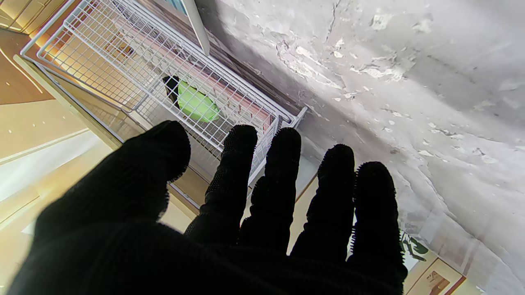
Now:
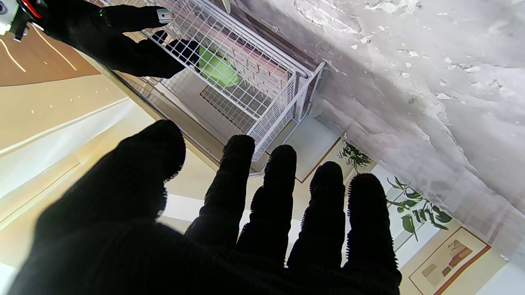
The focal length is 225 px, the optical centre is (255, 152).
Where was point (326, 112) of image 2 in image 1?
[307, 147]
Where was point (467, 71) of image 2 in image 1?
[450, 137]
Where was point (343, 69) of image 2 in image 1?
[325, 115]
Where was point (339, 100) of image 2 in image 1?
[321, 140]
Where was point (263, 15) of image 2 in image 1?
[245, 58]
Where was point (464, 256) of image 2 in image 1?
[442, 288]
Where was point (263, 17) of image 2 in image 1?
[245, 60]
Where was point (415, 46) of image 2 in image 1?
[399, 109]
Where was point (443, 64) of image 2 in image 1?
[427, 127]
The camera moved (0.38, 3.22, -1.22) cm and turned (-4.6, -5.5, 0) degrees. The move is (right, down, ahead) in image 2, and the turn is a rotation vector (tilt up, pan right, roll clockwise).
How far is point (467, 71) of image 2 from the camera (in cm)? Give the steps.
In image 1: (450, 137)
Lens distortion: small
Without the rotation = (450, 137) rotated by (4.6, 5.5, 0) degrees = (494, 116)
Disparity in y = 116 - 71 = 45 px
Pixels from centre = 116 - 152 = -36 px
Depth = (focal length × move down - pixels from centre × move ahead) / disparity = (225 × 3.22 - (-36) × (-1.22)) / 45 = (724.5 - 43.92) / 45 = 680.58 / 45 = 15.1 cm
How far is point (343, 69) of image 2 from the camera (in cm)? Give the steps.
In image 1: (325, 115)
Lens distortion: small
Without the rotation = (325, 115) rotated by (4.6, 5.5, 0) degrees = (351, 94)
Disparity in y = 94 - 69 = 25 px
Pixels from centre = 94 - 152 = -58 px
Depth = (focal length × move down - pixels from centre × move ahead) / disparity = (225 × 3.22 - (-58) × (-1.22)) / 25 = (724.5 - 70.76) / 25 = 653.74 / 25 = 26.1 cm
